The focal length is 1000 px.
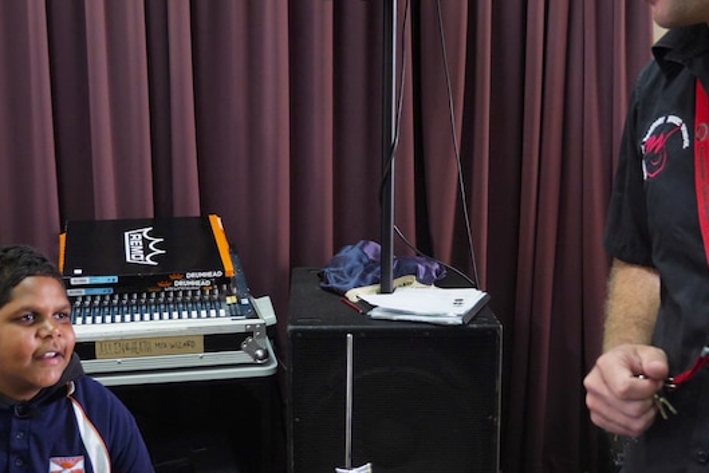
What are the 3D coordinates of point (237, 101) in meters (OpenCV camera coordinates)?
(-0.30, -0.34, 2.53)

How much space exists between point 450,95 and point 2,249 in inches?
48.6

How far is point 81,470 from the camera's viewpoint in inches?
70.7

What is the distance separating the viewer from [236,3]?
2482 mm

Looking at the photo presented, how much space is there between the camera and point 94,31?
2.41m

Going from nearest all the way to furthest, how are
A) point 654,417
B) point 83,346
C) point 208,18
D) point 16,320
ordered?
point 654,417 → point 16,320 → point 83,346 → point 208,18

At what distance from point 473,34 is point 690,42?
153 centimetres

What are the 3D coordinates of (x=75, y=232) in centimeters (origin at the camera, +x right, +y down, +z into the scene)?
(-65, -1, 234)

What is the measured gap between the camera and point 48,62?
8.03 ft

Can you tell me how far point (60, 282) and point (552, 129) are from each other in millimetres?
1380

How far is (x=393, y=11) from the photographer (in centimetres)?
215

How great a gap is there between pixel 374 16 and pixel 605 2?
0.61 metres

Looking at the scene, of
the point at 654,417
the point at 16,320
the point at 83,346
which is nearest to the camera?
the point at 654,417

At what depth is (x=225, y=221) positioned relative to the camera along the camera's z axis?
2607 millimetres

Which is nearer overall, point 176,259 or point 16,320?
point 16,320

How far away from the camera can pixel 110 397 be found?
1.87 metres

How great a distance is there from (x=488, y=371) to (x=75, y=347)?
0.86m

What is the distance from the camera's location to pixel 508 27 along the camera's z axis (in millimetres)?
2644

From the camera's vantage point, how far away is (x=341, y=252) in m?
2.44

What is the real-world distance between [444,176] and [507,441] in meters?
0.77

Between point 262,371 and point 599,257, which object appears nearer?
point 262,371

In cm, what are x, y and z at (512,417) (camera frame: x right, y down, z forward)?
(44, 50, 280)

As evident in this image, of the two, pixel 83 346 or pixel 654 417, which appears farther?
pixel 83 346
